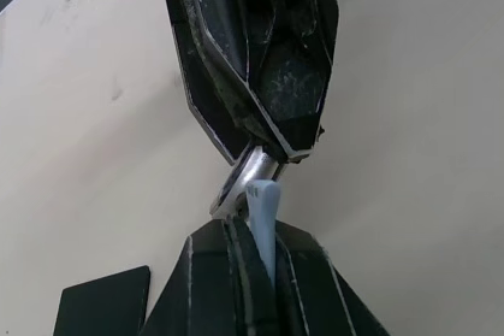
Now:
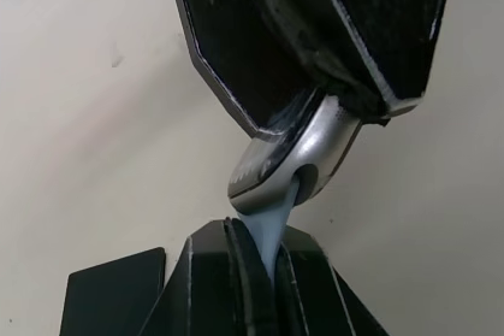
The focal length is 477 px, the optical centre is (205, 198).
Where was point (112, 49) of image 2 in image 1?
[113, 84]
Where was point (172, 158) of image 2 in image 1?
[160, 185]
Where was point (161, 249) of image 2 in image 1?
[146, 267]
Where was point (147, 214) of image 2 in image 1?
[135, 236]
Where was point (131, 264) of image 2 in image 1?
[119, 281]
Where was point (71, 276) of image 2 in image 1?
[65, 291]
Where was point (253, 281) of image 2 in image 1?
on the gripper
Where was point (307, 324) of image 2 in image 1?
on the gripper
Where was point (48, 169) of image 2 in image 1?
[49, 192]
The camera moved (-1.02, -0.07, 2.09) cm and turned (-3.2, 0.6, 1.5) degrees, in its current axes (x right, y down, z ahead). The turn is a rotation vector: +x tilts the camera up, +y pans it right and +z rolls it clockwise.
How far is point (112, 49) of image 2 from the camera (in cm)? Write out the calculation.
Match in image 1: (113, 84)
Lens distortion: small
Corrected for the turn = (113, 84) rotated by (3.2, -0.6, -1.5) degrees = (103, 58)
Shift in x = 103 - 112 = -9 px, too small to triangulate
Depth by eye ≈ 30.4 cm
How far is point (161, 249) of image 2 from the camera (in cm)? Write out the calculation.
Match in image 1: (146, 267)
Lens distortion: small
Corrected for the turn = (146, 267) rotated by (3.2, -0.6, -1.5) degrees = (143, 242)
Shift in x = 143 - 161 = -18 px
Pixels from centre = 143 - 205 = -62 px
Depth = (focal length · move right - pixels from centre · move ahead) / shift = (477 · (-1.02) - (-62) · 2.09) / (-18) = (-486.54 - (-129.58)) / (-18) = -356.96 / (-18) = 19.8 cm
